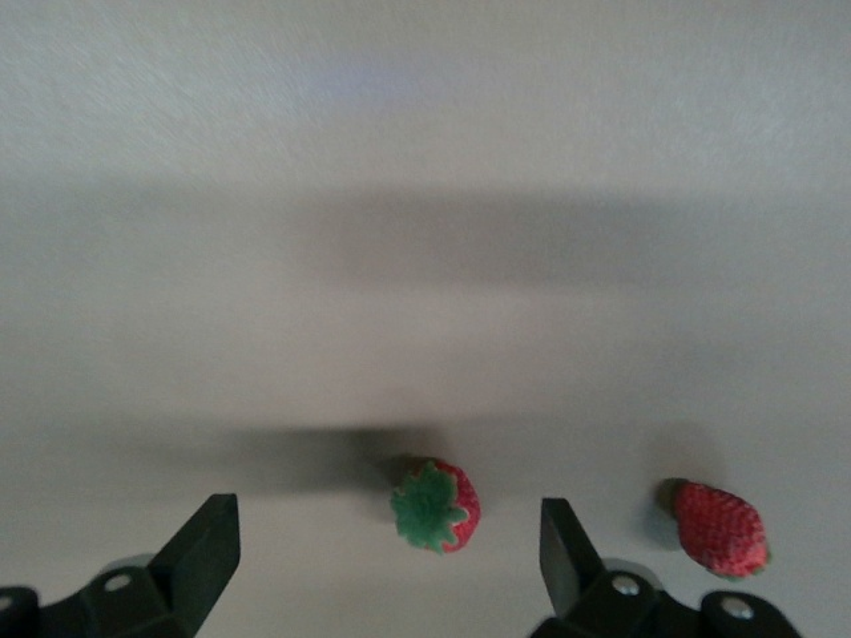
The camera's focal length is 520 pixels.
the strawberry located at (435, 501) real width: 3 centimeters.
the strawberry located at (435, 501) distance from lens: 18 centimeters.
